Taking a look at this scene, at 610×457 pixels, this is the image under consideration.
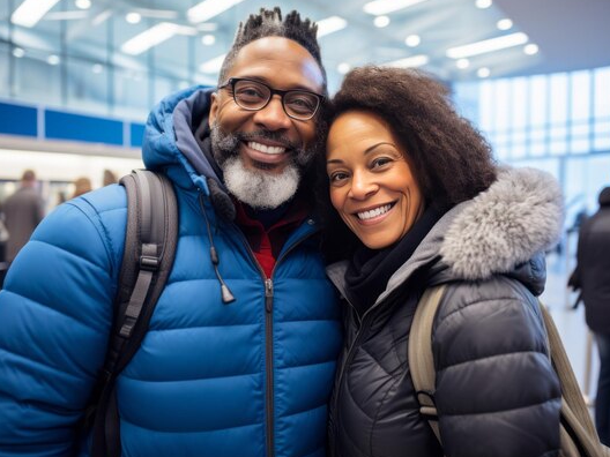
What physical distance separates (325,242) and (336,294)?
0.20m

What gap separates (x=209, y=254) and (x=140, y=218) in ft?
0.74

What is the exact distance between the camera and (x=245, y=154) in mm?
1406

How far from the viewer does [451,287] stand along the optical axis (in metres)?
1.08

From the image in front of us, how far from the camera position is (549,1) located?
8.11 m

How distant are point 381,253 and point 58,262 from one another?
94 cm

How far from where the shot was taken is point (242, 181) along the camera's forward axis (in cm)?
134

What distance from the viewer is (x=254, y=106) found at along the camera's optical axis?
1396mm

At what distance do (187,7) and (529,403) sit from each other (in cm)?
1289

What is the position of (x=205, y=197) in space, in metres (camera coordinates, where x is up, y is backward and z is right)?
(0.09, -1.26, -0.31)

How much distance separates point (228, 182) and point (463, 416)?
94 cm

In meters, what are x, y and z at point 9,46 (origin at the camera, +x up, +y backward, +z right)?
(4.36, -9.67, -7.07)

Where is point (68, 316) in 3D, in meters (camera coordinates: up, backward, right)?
(-0.24, -1.11, -0.64)

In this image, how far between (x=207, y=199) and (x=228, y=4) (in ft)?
37.3

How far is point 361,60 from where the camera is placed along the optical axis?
1446cm

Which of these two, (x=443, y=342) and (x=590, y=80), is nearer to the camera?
(x=443, y=342)

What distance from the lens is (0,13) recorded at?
959 cm

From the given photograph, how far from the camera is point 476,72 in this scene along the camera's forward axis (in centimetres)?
1534

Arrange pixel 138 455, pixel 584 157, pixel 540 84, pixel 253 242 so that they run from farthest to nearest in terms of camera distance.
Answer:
pixel 540 84 > pixel 584 157 > pixel 253 242 > pixel 138 455

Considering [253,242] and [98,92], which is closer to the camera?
[253,242]

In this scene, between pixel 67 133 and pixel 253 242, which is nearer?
pixel 253 242

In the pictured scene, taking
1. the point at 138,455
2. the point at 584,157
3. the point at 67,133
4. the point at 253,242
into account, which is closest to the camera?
the point at 138,455

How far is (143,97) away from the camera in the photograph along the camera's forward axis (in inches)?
471
